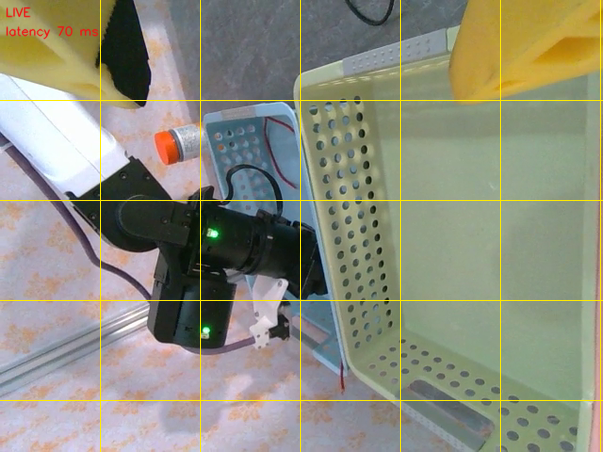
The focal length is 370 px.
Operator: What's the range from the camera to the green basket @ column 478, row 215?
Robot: 29.1 cm or so.
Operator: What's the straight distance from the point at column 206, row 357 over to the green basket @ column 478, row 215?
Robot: Straight line: 49.8 cm.
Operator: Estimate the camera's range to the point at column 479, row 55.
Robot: Roughly 8.1 cm.
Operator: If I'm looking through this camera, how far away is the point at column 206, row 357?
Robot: Its depth is about 61.4 cm.
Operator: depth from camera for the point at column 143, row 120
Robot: 69.5 cm, roughly.
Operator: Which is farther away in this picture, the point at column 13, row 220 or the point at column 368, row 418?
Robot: The point at column 13, row 220 is further.
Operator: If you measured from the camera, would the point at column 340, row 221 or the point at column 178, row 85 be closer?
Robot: The point at column 340, row 221, it seems.
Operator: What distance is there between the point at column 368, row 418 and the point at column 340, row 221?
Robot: Straight line: 25.8 cm.
